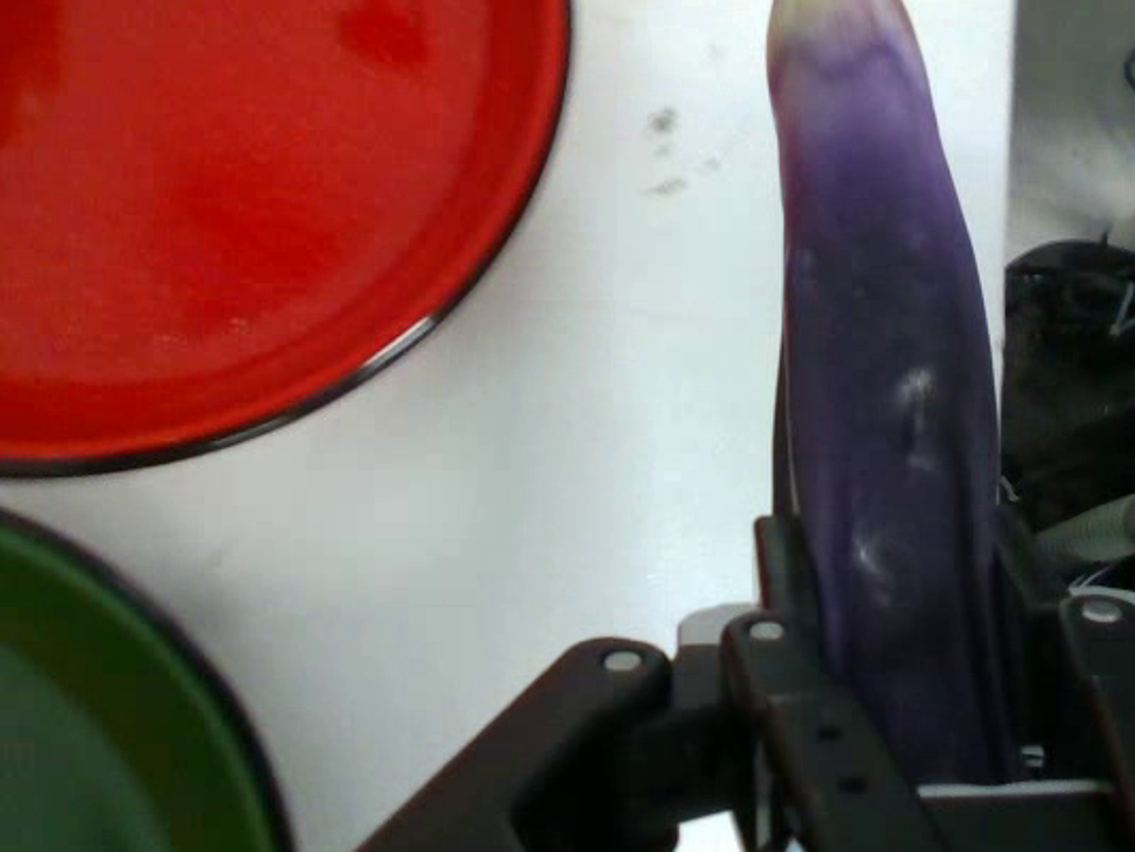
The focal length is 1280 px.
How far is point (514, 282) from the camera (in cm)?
35.5
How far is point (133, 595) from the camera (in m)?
0.290
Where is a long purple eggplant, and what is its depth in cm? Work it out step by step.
Location: (889, 439)
Opposite edges: (782, 359), (988, 347)
Apparent span = √((988 − 782)² + (359 − 347)²) = 206 px
Physical span ≈ 2.9 cm
Depth = focal length × physical span ÷ apparent span = 1280 × 2.9 ÷ 206 = 18.0 cm
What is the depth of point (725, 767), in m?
0.148
